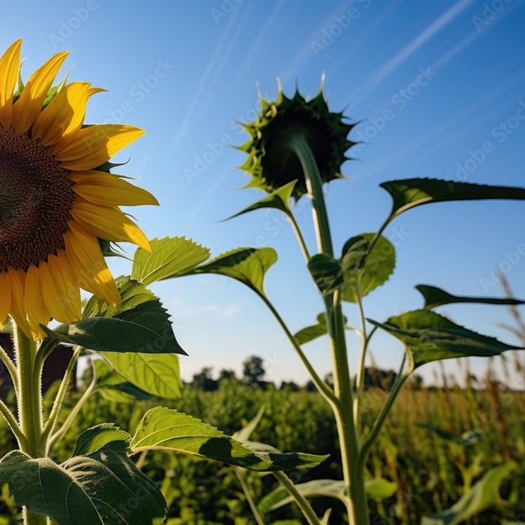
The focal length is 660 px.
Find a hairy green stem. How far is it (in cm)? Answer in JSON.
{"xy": [302, 355], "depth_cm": 62.1}
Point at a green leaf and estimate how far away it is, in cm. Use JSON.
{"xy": [209, 442], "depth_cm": 48.2}
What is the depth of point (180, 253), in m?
0.540
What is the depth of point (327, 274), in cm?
51.5
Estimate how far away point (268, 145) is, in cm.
81.6
